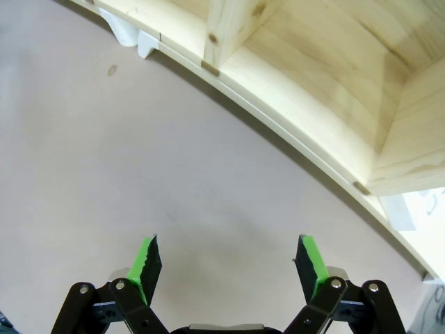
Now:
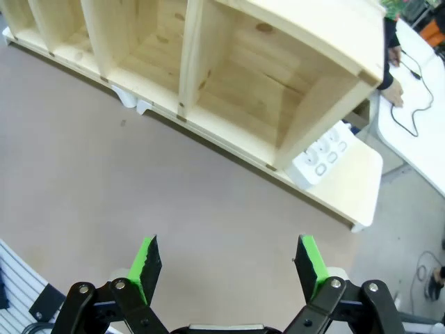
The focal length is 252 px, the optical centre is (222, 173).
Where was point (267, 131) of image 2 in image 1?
[362, 120]
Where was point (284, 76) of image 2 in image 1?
[393, 34]
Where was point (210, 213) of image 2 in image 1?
[238, 247]
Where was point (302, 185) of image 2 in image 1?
[399, 224]
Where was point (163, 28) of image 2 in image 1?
out of view
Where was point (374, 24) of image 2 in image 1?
out of view
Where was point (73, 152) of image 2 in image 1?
[31, 113]
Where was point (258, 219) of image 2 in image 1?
hidden
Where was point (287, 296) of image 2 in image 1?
out of view
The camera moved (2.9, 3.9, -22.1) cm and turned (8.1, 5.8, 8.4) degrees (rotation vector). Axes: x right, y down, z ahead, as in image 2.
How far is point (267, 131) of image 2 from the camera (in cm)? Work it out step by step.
Same point in image 1: (362, 120)
Lens distortion: too large to triangulate
Estimated depth ≈ 47.1 cm
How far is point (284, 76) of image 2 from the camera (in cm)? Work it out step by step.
Same point in image 1: (393, 34)
Lens distortion: too large to triangulate
Estimated depth ≈ 48.3 cm
